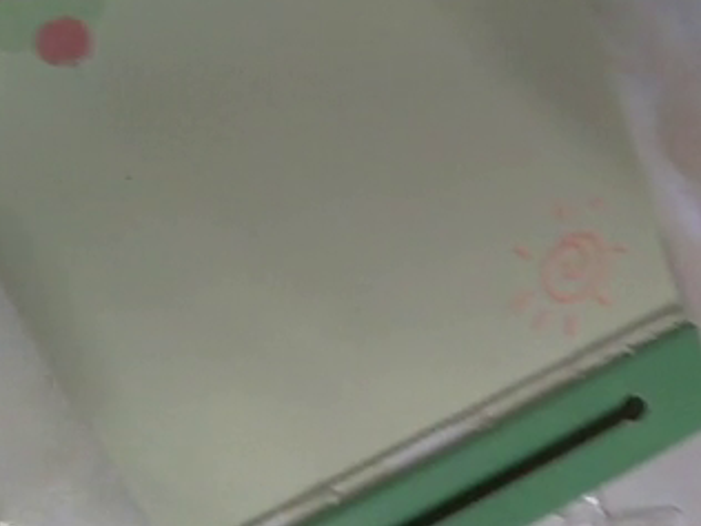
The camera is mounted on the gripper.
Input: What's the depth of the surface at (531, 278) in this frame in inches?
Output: 5.3 inches.
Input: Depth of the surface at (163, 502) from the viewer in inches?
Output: 5.2 inches.
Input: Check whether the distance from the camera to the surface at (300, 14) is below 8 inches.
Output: Yes.
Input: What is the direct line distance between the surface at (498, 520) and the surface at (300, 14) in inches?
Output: 3.3 inches.
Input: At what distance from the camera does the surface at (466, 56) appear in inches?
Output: 5.0 inches.
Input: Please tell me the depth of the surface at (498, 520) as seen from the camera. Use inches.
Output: 5.5 inches.
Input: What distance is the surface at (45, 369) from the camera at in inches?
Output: 5.5 inches.
